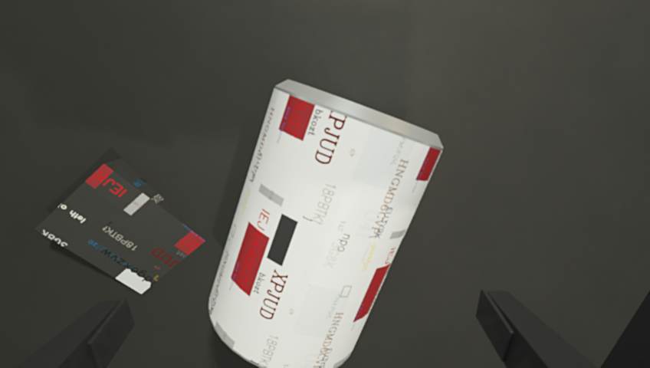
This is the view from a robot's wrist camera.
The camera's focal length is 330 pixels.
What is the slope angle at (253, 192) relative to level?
approximately 56 deg

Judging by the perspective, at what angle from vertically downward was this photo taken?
approximately 15 deg

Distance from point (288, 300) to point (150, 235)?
approximately 4 inches

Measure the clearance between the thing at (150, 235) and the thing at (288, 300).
approximately 1 inch

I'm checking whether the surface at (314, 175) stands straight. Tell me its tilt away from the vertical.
approximately 75 deg

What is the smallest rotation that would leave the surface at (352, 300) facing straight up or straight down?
approximately 31 deg

